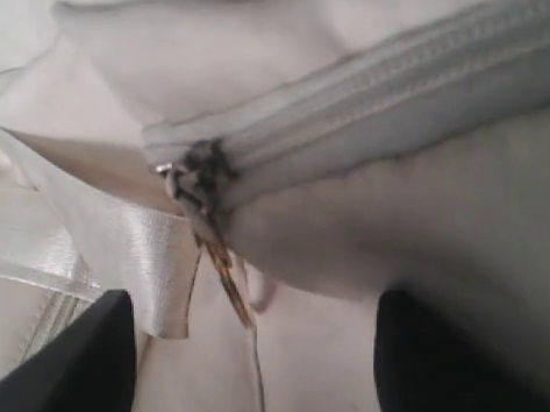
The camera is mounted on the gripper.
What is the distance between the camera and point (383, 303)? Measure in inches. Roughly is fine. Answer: 5in.
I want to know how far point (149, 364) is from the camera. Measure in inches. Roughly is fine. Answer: 8in.
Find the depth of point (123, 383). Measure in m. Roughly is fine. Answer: 0.11m.
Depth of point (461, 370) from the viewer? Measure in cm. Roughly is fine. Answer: 9cm.
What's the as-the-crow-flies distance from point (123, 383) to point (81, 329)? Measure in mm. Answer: 20mm.
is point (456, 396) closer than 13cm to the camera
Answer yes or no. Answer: Yes.
